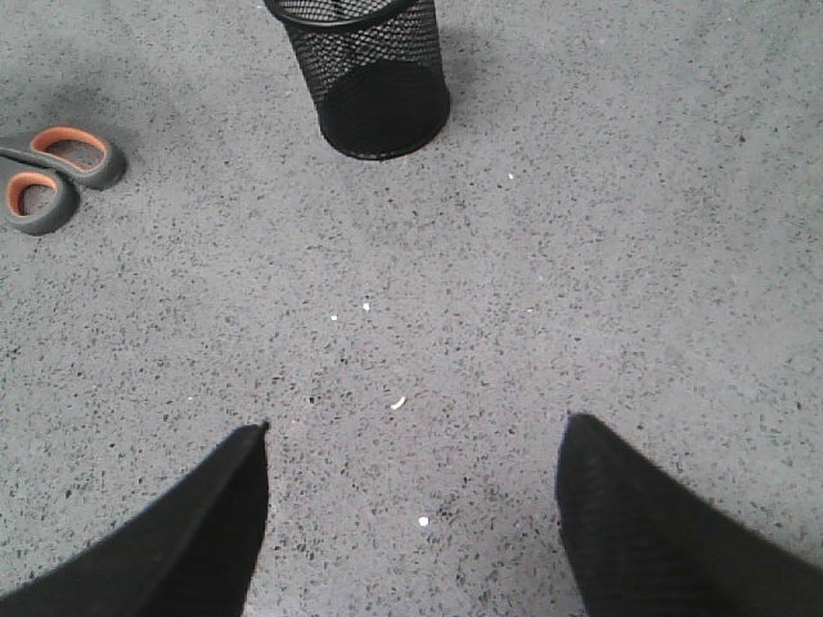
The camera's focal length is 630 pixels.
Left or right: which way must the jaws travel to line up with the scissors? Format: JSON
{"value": "left"}
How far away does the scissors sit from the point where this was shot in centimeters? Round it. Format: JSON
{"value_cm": 41}
